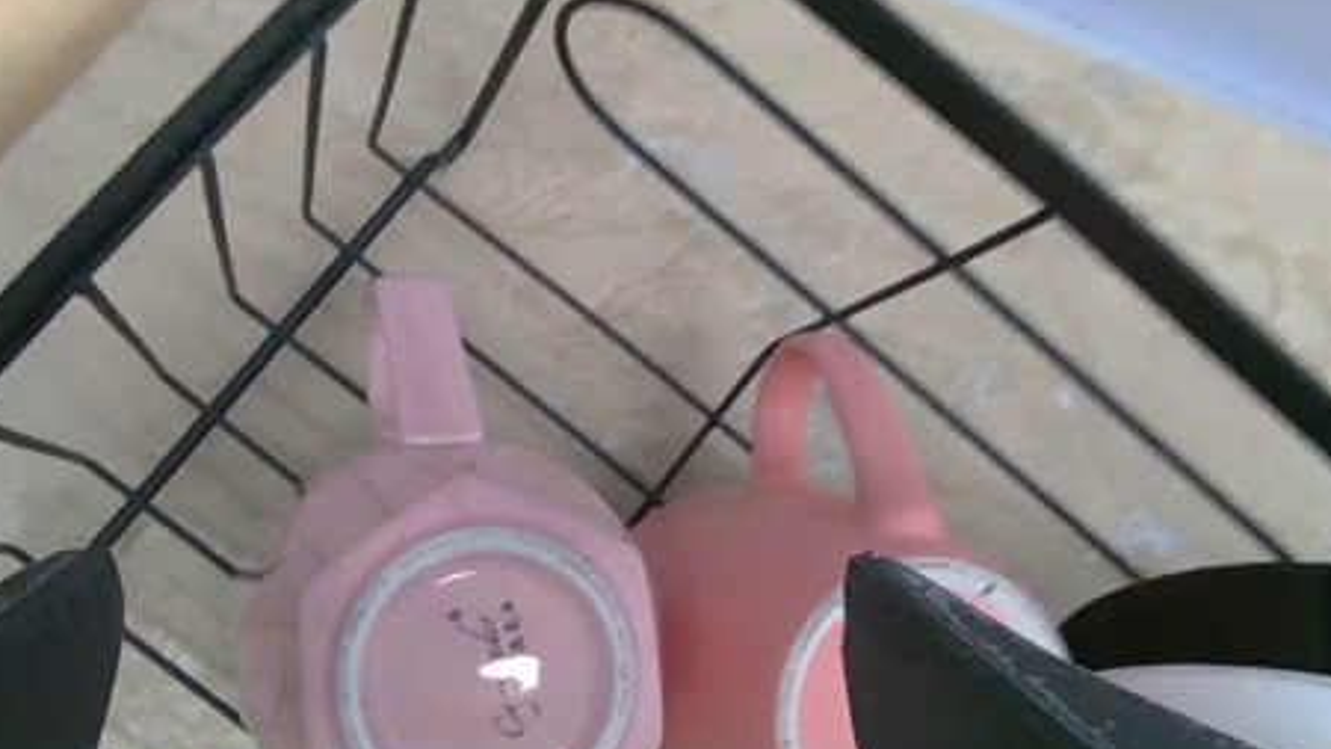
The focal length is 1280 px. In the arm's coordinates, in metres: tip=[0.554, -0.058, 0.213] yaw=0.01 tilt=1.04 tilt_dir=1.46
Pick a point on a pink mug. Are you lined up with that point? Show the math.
Pink mug: at (448, 664)
Spot straight below the gripper: (419, 586)
Gap right in the image ≈ 0.006 m
Gap up in the image ≈ -0.012 m
Image right, in the arm's axes = (cos(yaw), sin(yaw)) = (cos(0.01), sin(0.01)) = (1.000, 0.010)
Image up, in the arm's axes = (-sin(yaw), cos(yaw)) = (-0.010, 1.000)
Move = gap right × image right + gap up × image up = 0.006 × (1.000, 0.010) + (-0.012) × (-0.010, 1.000) = (0.006, -0.012) m
Goal = tip + move = (0.554, -0.058) + (0.006, -0.012) = (0.560, -0.070) m
Distance to move = √(0.006² + (-0.012)²) = 0.013 m
Lined up (within 0.02 m)? 0.013 < 0.02, so yes
